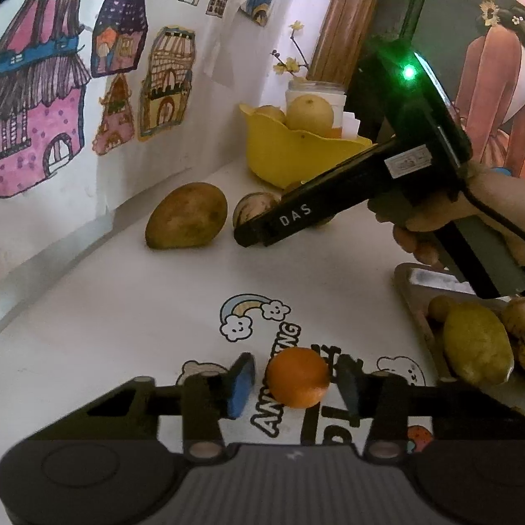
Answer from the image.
Q: Planning a pinch grasp on the small orange fruit at x=299, y=377: how wide is it? (in cm)
A: 3 centimetres
Q: Pick the nearer of the metal tray at x=421, y=285 and the worktop at x=106, y=331.
[A] the worktop
[B] the metal tray
A: A
